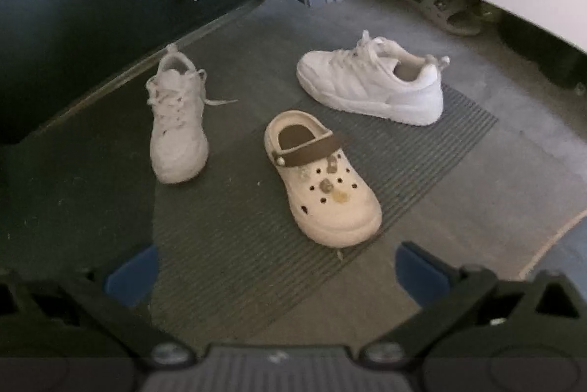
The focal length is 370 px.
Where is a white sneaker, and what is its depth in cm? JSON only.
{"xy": [374, 79], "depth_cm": 58.7}
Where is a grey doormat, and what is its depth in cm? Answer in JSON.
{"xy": [238, 263], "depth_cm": 51.9}
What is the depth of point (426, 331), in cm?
6.8
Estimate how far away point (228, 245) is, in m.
0.54
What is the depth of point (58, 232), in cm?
60.6
